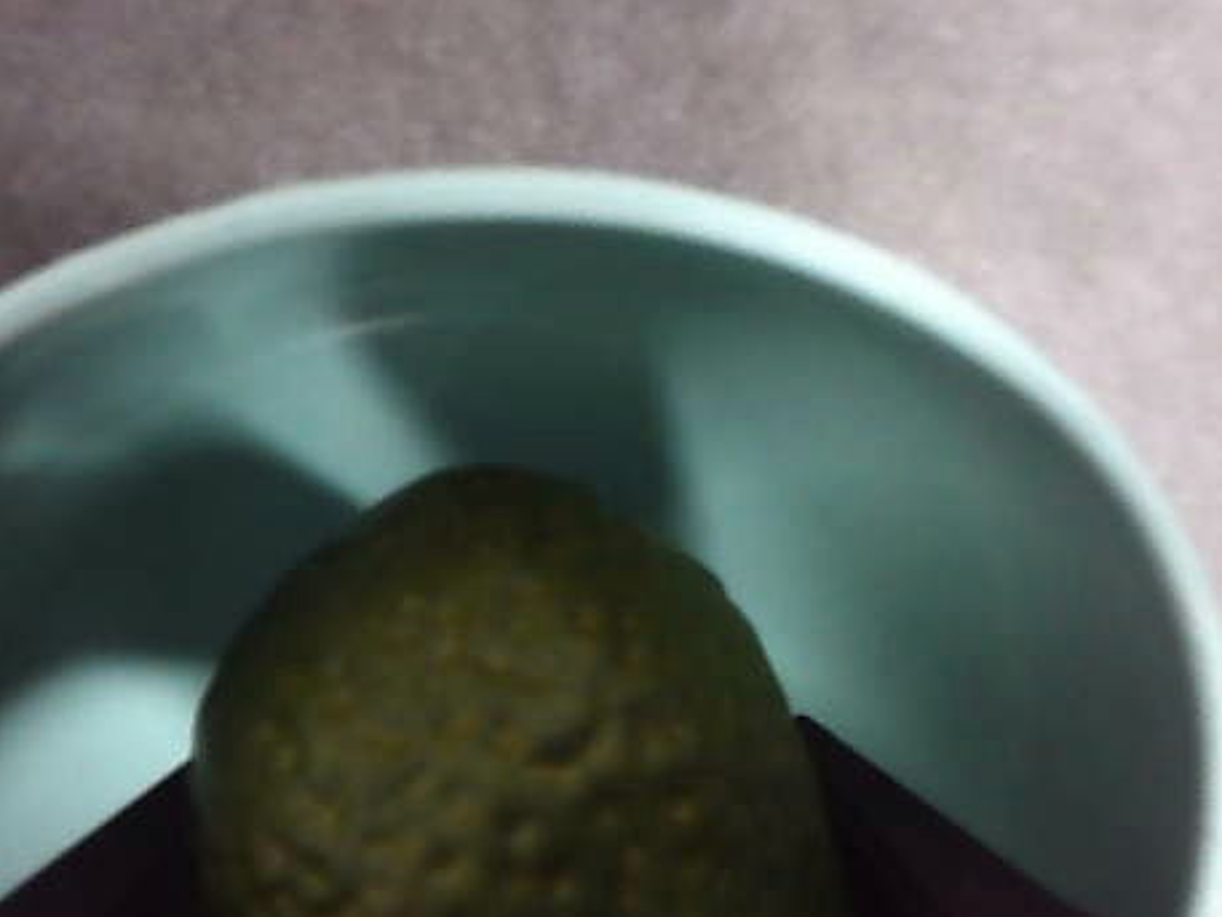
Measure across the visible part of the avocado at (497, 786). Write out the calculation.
Actual span: about 5.0 cm
Endpoints: (193, 786), (816, 786)
Span in the image = 816 - 193 = 623 px
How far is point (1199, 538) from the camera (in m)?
0.157
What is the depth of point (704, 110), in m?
0.131
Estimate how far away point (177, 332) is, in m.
0.121
